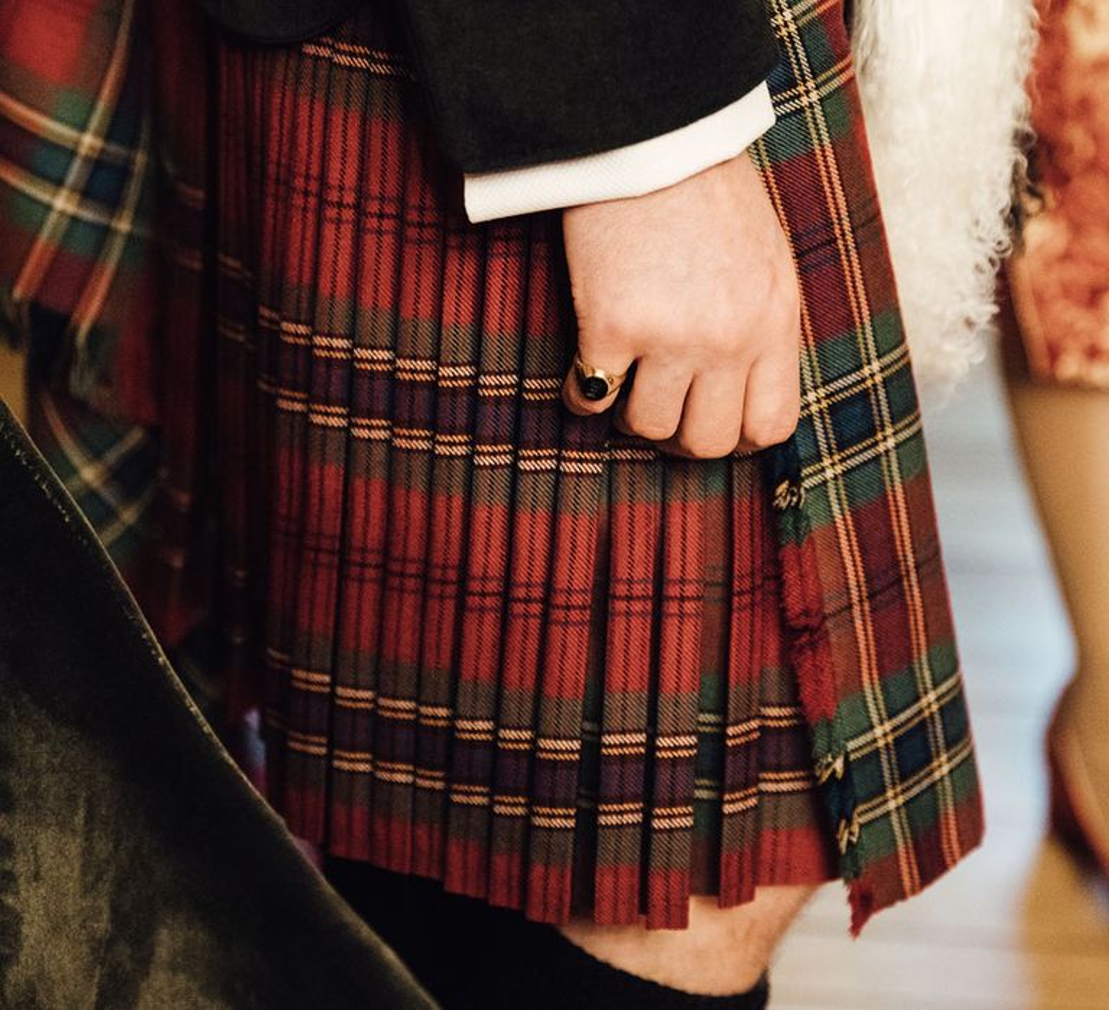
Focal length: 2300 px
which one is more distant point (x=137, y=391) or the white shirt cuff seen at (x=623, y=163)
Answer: point (x=137, y=391)
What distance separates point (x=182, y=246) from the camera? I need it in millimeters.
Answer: roughly 1000 mm
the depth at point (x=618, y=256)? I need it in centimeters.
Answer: roughly 79.8 cm
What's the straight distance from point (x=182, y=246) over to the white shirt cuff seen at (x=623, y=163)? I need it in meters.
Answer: roughly 0.280 m
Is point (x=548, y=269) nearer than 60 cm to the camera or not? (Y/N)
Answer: N
